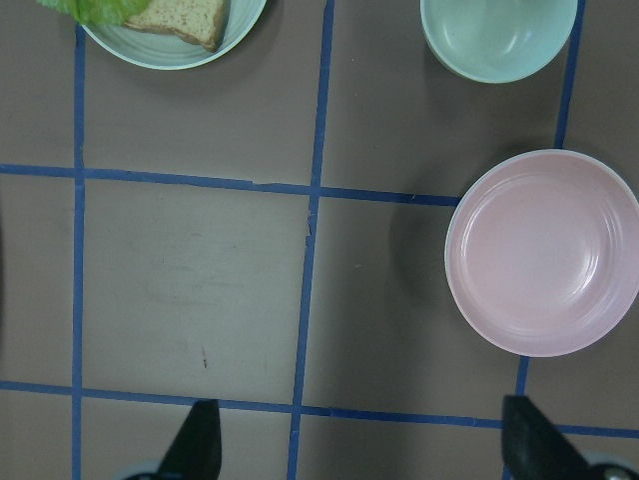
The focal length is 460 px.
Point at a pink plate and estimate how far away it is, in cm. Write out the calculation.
Location: (542, 254)
Opposite edges: (542, 150), (542, 355)
Size in pixels = 355 − 150 = 205 px
Actual size ≈ 20.6 cm
Depth = focal length × actual size / size in pixels = 460 × 20.6 / 205 = 46.2 cm
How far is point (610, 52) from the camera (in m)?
0.460
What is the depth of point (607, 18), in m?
0.456
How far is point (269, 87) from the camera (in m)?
0.466
